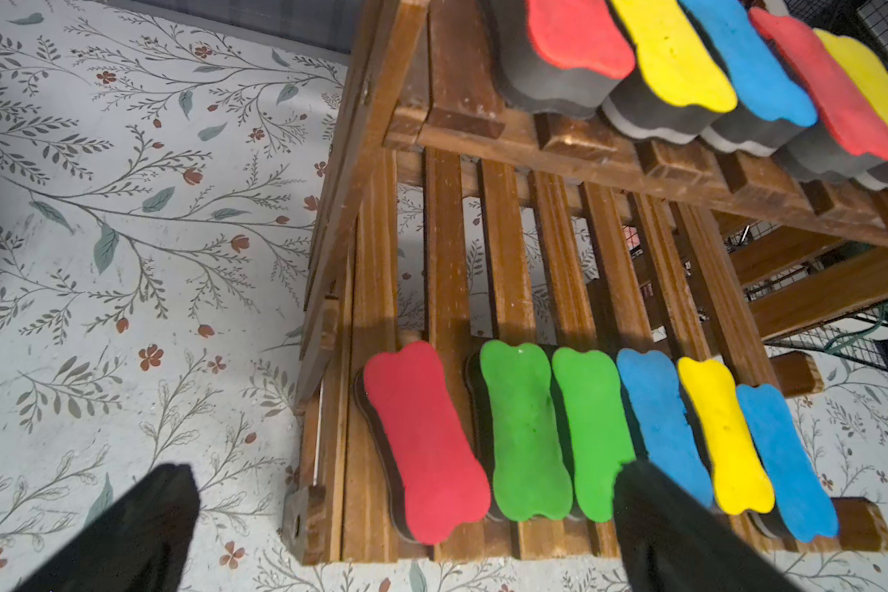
jaw tip to the green eraser at (522, 427) distance ... 12.0 cm
gripper lateral delta to the red eraser at (422, 441) ... right 1.0 cm
fingertips to the red eraser at (422, 441) along approach axis ... 6.4 cm
